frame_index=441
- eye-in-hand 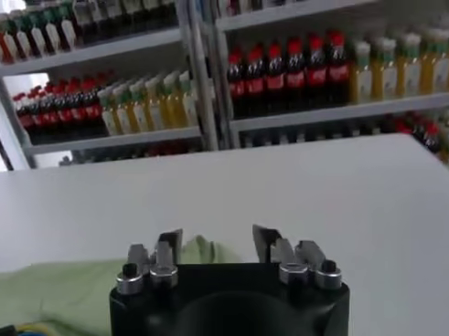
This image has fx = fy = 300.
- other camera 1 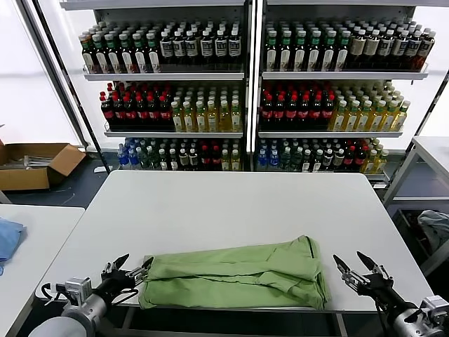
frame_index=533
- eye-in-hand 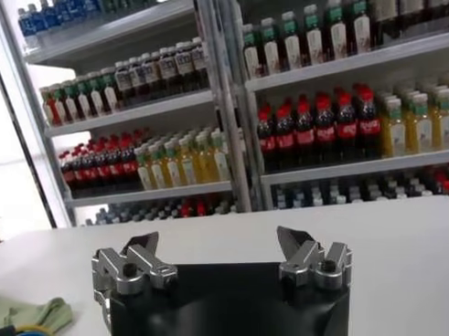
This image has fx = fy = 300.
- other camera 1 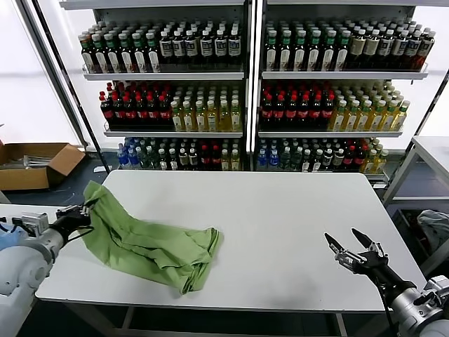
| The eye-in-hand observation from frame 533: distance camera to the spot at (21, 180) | 224.6cm |
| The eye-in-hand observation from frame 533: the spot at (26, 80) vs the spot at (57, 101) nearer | the spot at (57, 101) |
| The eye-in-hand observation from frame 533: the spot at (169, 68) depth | 109.0cm |
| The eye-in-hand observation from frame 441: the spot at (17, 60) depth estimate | 113.4cm |
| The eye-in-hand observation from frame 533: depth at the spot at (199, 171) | 119.7cm |
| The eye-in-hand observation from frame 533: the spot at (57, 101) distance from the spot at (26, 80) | 74.0cm |
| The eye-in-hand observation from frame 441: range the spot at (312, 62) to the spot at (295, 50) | 7.7cm |
